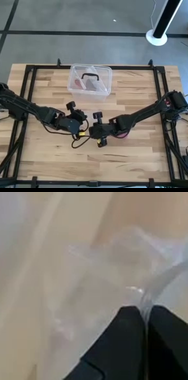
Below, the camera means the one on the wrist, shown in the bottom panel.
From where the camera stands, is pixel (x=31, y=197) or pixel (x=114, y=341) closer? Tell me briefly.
Pixel (x=114, y=341) is in front.
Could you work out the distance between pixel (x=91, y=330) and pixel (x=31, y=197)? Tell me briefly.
About 124 millimetres.
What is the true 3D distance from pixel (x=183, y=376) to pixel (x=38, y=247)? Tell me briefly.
Estimated: 250 millimetres.
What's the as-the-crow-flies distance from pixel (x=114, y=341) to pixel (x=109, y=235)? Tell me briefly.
Around 221 millimetres, point to point.
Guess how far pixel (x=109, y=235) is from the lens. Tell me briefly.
Maybe 299 millimetres.
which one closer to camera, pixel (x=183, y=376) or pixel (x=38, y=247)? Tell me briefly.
The closer one is pixel (x=183, y=376).
